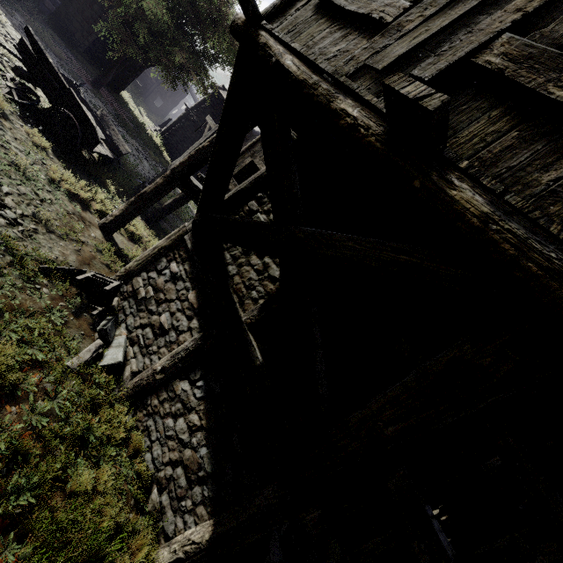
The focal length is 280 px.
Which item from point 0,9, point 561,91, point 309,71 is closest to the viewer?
point 561,91

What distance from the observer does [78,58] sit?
17.9 meters

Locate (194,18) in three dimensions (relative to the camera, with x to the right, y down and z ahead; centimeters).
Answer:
(-431, -1307, 1402)

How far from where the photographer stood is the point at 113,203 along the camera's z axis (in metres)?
9.17

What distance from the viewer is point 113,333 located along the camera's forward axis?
5.33m

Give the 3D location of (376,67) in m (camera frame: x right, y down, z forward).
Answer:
(0.85, -1.91, 2.51)

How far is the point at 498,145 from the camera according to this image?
189 cm

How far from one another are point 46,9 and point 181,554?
26612mm

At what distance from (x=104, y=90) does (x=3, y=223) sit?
19778mm

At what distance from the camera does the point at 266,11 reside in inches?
142

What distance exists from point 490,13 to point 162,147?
25542 mm

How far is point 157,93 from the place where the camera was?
3247 cm

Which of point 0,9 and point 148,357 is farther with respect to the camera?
point 0,9

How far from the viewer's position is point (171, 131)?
23.5 metres

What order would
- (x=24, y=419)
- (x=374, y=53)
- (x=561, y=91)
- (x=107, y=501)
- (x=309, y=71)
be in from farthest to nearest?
1. (x=107, y=501)
2. (x=24, y=419)
3. (x=309, y=71)
4. (x=374, y=53)
5. (x=561, y=91)

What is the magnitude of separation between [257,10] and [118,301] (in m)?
5.46

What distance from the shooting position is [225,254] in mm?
5324

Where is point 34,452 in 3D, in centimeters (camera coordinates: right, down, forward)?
(-272, 189, 311)

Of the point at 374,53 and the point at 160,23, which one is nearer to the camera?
the point at 374,53

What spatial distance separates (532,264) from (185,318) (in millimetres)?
4834

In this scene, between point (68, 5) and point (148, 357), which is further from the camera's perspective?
point (68, 5)

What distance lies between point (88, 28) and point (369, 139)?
1028 inches

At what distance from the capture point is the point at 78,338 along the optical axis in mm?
4734
